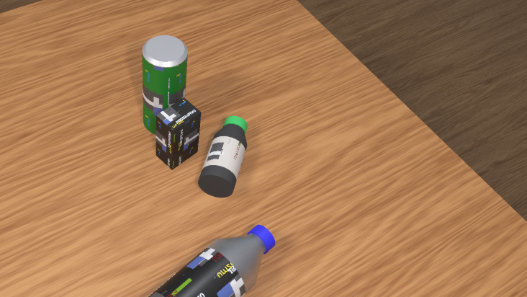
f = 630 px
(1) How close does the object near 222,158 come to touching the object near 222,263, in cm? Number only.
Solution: 5.8
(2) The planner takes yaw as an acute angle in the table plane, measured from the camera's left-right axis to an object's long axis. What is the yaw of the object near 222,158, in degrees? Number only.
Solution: 78
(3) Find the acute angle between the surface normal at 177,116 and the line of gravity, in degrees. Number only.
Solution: 0
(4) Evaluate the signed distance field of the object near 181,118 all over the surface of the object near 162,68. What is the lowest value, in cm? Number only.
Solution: 0.8
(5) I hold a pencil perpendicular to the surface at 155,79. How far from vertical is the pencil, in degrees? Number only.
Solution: 90
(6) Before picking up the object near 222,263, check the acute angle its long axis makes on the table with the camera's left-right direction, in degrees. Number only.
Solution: 47
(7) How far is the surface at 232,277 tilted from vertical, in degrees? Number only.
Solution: 57
